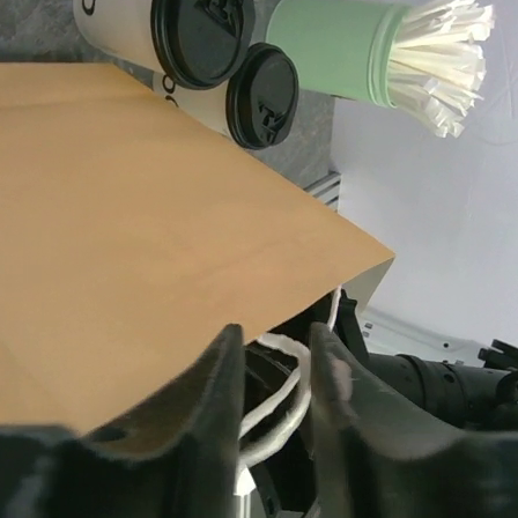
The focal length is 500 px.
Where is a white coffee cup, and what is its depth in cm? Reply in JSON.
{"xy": [176, 30], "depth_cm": 32.2}
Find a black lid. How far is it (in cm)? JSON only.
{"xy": [202, 16], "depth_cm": 33.7}
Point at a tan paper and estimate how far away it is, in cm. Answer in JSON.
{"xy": [43, 230], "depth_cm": 21.8}
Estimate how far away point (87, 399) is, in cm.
16.2
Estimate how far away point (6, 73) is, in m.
0.321
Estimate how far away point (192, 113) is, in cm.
45.2
